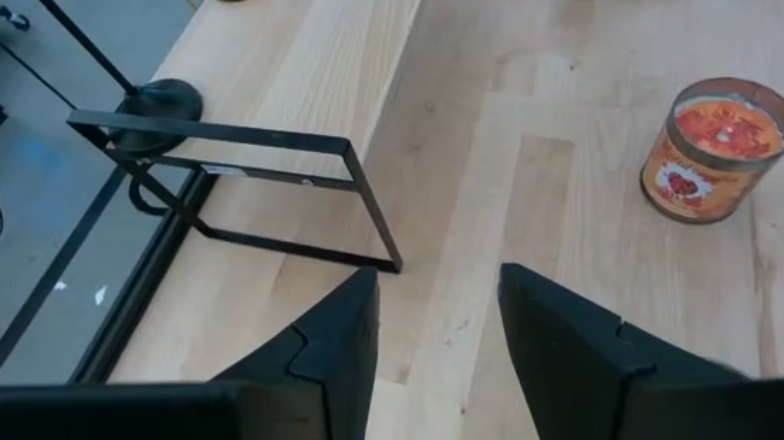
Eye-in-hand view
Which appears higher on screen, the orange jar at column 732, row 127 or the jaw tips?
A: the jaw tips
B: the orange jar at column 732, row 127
B: the orange jar at column 732, row 127
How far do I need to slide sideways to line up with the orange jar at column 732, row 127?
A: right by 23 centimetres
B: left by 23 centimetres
A: right by 23 centimetres
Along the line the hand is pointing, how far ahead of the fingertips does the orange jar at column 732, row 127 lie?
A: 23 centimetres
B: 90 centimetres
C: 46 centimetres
A: 23 centimetres
